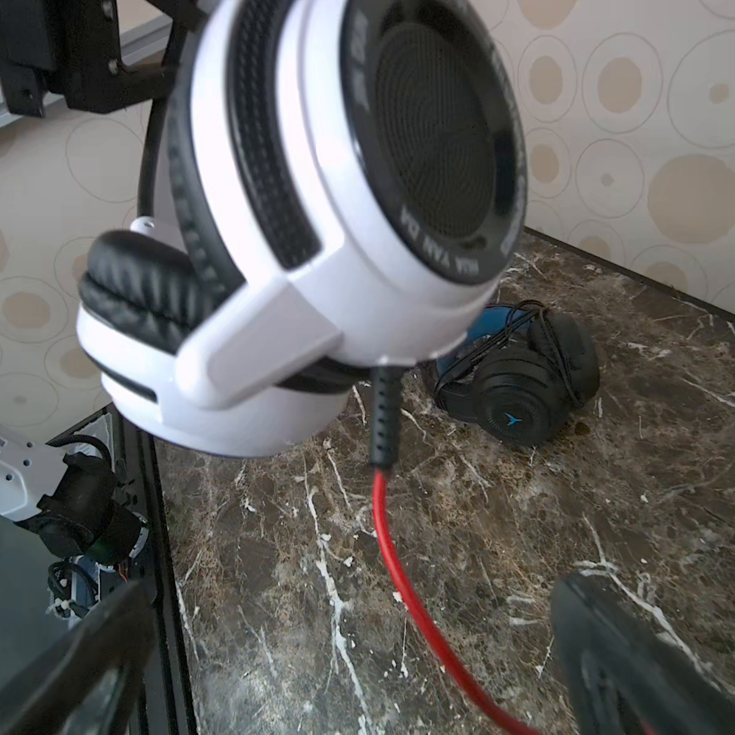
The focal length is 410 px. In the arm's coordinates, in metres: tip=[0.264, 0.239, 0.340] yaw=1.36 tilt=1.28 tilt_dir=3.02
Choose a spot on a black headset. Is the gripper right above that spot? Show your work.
Black headset: pixel (519, 387)
Going straight down, the gripper lands: below the image
Offset right in the image ≈ 0.104 m
Offset up in the image ≈ 0.242 m
Image right, in the arm's axes = (cos(yaw), sin(yaw)) = (cos(1.36), sin(1.36)) = (0.209, 0.978)
Image up, in the arm's axes = (-sin(yaw), cos(yaw)) = (-0.978, 0.209)
Move = offset right · image right + offset up · image up = 0.104 · (0.209, 0.978) + 0.242 · (-0.978, 0.209) = (-0.215, 0.152) m
New position = tip + move = (0.264, 0.239) + (-0.215, 0.152) = (0.049, 0.391) m
Distance to move = √((-0.215)² + 0.152²) = 0.263 m
Lined up (within 0.02 m)? 0.263 ≥ 0.02, so no
